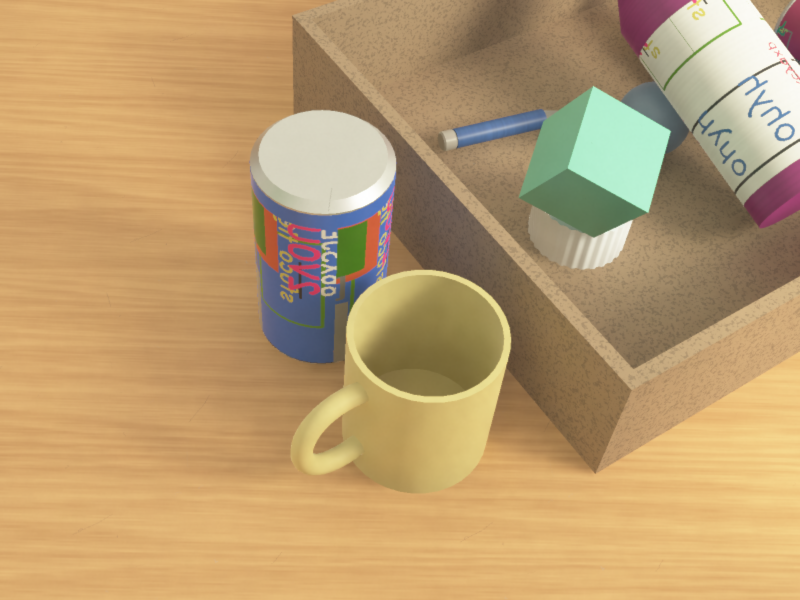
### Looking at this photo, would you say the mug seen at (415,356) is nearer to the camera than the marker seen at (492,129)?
yep

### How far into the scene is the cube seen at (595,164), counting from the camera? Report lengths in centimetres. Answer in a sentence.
It's 52.3 centimeters away.

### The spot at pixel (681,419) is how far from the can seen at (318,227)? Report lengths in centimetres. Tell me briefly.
~21.6 centimeters

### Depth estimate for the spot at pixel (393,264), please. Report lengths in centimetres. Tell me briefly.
Estimated at 59.5 centimeters.

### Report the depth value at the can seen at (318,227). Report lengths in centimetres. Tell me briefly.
About 46.2 centimeters from the camera.

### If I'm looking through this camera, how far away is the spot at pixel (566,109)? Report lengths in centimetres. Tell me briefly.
Roughly 55.3 centimeters.

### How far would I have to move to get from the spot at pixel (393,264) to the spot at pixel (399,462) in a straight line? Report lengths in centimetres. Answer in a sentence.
My estimate is 14.5 centimeters.

